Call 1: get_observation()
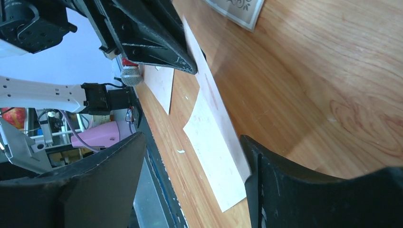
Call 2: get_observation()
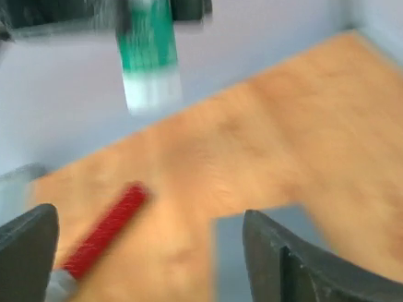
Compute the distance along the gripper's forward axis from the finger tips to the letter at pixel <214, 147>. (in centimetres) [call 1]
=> roughly 5.7 centimetres
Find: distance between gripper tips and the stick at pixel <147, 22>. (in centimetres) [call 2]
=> roughly 6.8 centimetres
